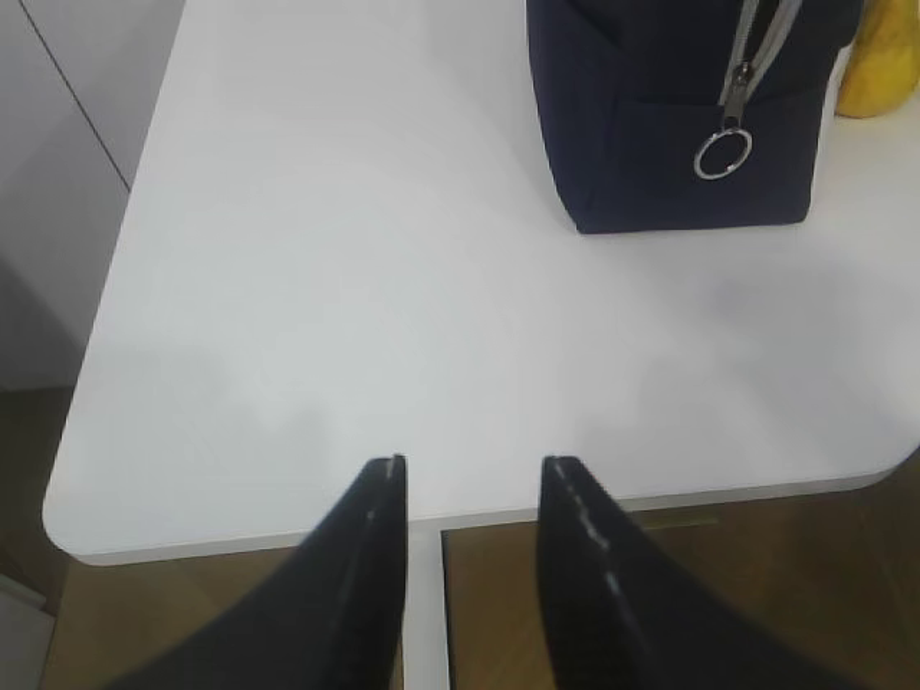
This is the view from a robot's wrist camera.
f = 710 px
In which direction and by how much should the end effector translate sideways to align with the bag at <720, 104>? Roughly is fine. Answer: right 5 inches
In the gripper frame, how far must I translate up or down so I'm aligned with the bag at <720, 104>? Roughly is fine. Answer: up 2 inches
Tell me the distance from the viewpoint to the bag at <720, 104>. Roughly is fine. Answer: 14 inches
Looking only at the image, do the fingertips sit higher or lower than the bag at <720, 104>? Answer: lower
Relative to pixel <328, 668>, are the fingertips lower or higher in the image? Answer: higher
